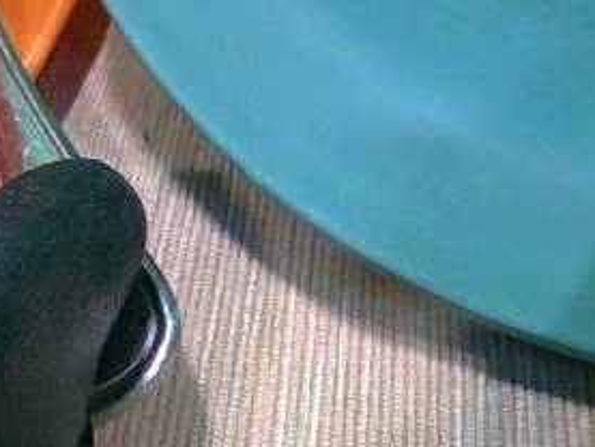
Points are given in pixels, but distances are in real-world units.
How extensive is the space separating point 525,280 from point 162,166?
2.21 inches

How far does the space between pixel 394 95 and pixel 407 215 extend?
0.064 feet

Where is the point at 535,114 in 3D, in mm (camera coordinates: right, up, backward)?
(32, 14, -115)

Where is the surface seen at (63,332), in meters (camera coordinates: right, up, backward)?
(-0.021, -0.009, -0.080)

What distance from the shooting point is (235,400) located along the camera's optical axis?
110 millimetres

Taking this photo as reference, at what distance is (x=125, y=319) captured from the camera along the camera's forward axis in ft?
0.35

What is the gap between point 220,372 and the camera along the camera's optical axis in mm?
112

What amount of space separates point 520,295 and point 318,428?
28 millimetres

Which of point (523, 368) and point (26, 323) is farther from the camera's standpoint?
point (523, 368)

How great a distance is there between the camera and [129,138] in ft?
0.44

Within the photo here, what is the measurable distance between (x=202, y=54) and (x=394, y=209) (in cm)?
3.3

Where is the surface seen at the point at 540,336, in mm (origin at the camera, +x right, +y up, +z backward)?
(28, -13, -100)

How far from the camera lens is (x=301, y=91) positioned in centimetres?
11.8

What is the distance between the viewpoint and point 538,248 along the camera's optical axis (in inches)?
4.18

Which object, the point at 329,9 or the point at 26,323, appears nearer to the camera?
the point at 26,323

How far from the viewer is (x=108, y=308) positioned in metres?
0.09

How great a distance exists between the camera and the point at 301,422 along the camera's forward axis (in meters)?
0.11

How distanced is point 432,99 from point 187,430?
0.174 feet

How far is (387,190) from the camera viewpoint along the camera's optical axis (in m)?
0.11

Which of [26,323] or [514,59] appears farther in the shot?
[514,59]

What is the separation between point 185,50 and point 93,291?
0.138 ft
